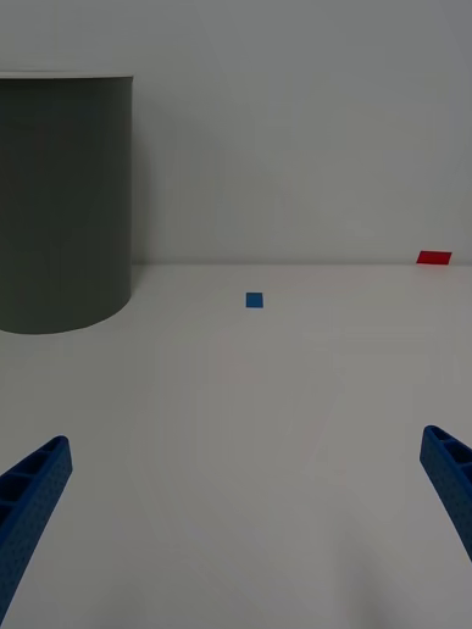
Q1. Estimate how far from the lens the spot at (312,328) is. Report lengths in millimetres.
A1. Depth: 491 millimetres.

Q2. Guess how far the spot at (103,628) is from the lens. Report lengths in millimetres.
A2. Roughly 240 millimetres from the viewpoint.

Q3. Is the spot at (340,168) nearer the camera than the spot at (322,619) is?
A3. Nope.

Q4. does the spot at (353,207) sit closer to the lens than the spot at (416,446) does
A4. Nope.

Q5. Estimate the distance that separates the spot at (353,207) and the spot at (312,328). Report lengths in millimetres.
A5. Best guess: 193 millimetres.

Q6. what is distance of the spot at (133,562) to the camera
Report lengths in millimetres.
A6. Close to 268 millimetres.

